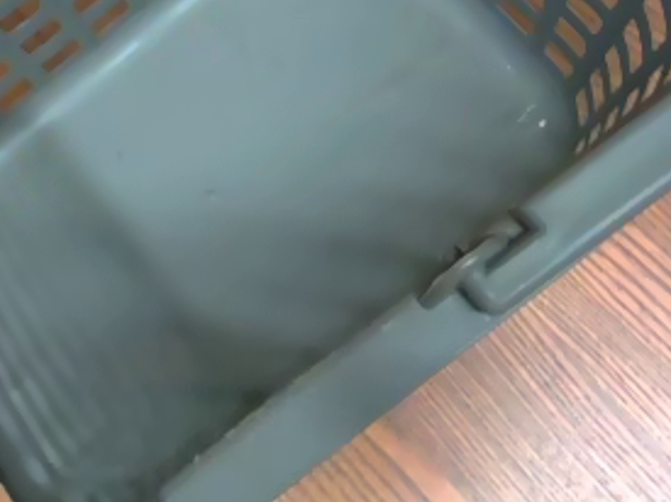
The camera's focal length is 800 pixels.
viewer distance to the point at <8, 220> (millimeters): 459
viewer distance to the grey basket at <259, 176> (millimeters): 450
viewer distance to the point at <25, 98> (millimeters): 448
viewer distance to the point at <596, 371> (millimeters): 425
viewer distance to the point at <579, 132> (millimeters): 432
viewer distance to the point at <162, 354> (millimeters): 442
